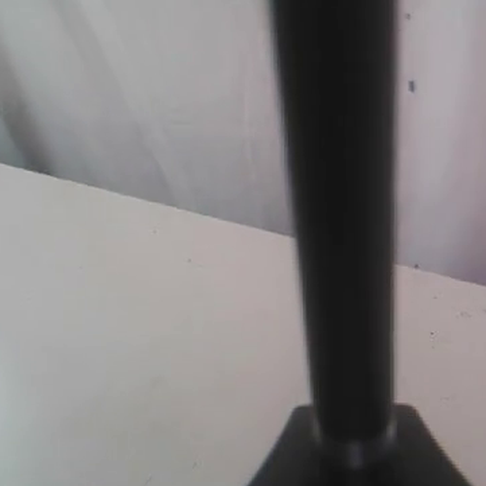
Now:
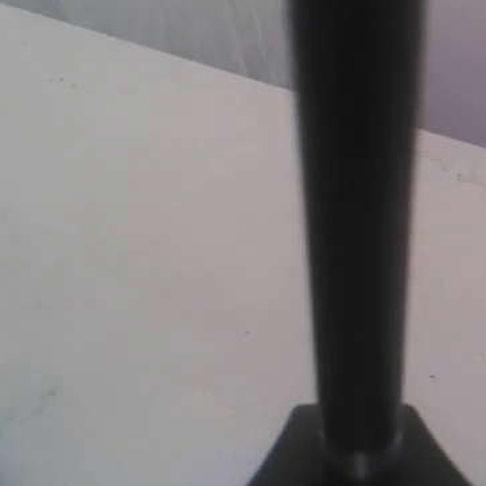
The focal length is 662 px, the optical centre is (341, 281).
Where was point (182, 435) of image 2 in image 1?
out of view
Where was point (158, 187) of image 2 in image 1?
[281, 354]
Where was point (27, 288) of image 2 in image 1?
[182, 449]
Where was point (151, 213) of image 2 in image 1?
[278, 378]
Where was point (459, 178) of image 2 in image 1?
out of view
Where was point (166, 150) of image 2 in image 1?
[285, 320]
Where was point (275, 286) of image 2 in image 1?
hidden
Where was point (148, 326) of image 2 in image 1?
hidden
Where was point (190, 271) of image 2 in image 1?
hidden
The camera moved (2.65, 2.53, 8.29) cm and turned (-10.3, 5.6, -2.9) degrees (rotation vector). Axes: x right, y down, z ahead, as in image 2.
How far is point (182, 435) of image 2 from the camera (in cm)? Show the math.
Match in image 1: out of view, so can't triangulate
Depth by eye ≈ 35.4 cm
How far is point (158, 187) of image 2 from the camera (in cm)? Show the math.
Match in image 1: (281, 354)
Lens distortion: small
Corrected for the turn = (281, 354) rotated by (10.3, -5.6, 2.9) degrees = (214, 230)
Shift in x = 214 - 158 = 56 px
Pixels from centre = 214 - 341 = -127 px
Depth = (focal length * move right - pixels from centre * move ahead) / shift = (662 * 2.65 - (-127) * 8.29) / 56 = (1754.3 - (-1052.83)) / 56 = 2807.13 / 56 = 50.1 cm
